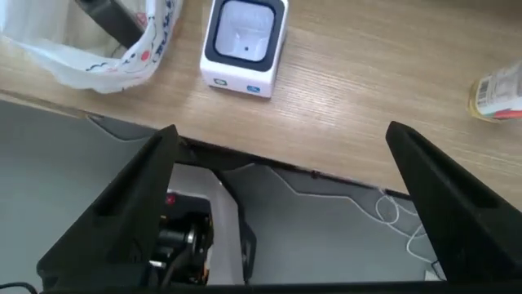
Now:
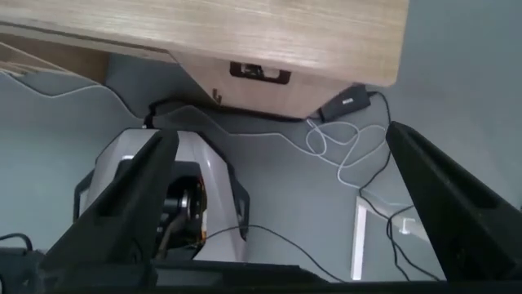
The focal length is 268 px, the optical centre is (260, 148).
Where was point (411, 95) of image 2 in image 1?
hidden
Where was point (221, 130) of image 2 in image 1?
[289, 188]
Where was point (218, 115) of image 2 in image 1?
[288, 174]
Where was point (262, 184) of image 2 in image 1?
[327, 249]
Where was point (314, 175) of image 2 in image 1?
[382, 244]
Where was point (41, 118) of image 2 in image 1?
[113, 163]
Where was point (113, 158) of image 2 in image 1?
hidden
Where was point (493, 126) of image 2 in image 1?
out of view
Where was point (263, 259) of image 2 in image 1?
out of view
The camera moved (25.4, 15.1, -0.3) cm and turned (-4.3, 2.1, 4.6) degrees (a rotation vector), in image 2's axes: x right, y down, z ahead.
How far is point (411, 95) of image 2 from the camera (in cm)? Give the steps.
Match in image 1: hidden, so can't triangulate
Depth by eye ≈ 111.9 cm
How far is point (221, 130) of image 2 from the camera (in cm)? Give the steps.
Match in image 1: (289, 188)
Lens distortion: small
Corrected for the turn = (289, 188) rotated by (4.3, -2.1, -4.6) degrees = (281, 166)
Shift in x = 281 - 221 = 60 px
Pixels from centre = 281 - 260 = 21 px
Depth = (focal length × move right - pixels from centre × move ahead) / shift = (268 × 25.4 - 21 × (-0.3)) / 60 = (6807.2 - (-6.3)) / 60 = 6813.5 / 60 = 113.6 cm
